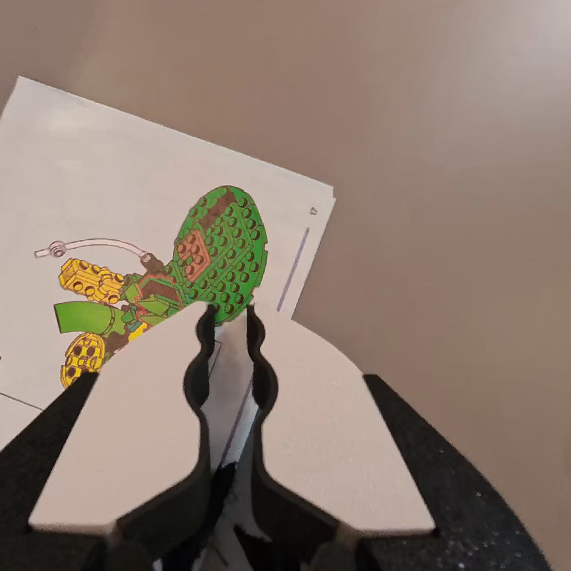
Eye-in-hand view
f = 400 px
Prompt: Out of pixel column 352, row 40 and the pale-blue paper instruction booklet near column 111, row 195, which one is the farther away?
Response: Pixel column 352, row 40.

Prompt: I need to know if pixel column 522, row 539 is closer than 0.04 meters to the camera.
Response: No.

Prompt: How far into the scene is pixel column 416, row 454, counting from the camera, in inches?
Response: Roughly 3.0 inches.

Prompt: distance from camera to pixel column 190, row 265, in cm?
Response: Roughly 14.7 centimeters.

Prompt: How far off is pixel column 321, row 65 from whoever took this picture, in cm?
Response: Roughly 16.7 centimeters.

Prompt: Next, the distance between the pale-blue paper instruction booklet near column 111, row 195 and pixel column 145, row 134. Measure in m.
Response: Roughly 0.026 meters.

